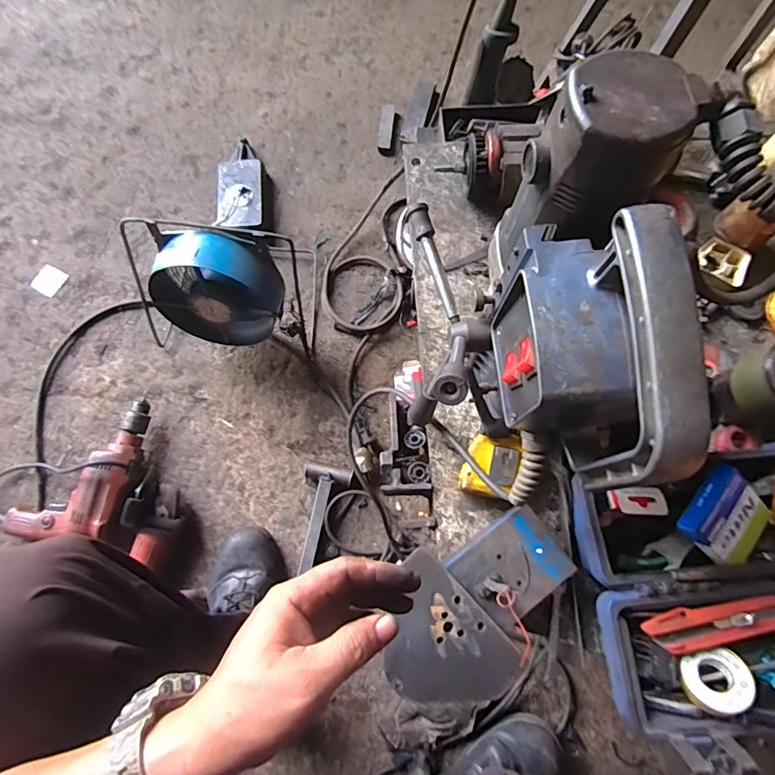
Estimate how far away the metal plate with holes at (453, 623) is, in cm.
42.8
